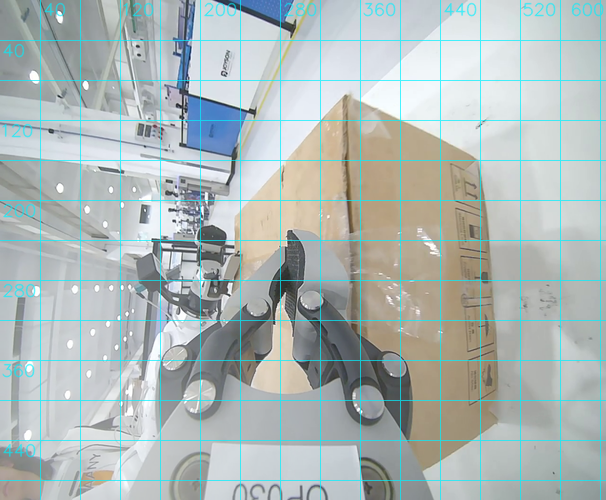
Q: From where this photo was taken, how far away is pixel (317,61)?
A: 183 cm.
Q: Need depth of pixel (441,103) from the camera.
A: 23 cm.
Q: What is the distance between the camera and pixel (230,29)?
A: 238 cm.
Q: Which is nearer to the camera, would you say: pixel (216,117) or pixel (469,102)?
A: Pixel (469,102).
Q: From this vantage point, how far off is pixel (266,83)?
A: 306 cm.
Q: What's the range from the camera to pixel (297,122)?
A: 214 cm.
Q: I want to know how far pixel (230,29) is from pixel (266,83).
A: 77 cm.
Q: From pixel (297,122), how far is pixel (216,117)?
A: 214 cm.
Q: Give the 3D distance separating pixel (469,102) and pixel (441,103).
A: 3 cm.
